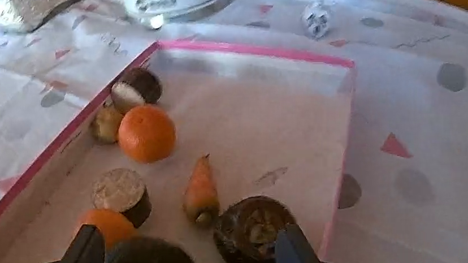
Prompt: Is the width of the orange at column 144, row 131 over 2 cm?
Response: yep

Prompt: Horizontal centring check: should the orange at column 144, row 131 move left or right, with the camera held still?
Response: right

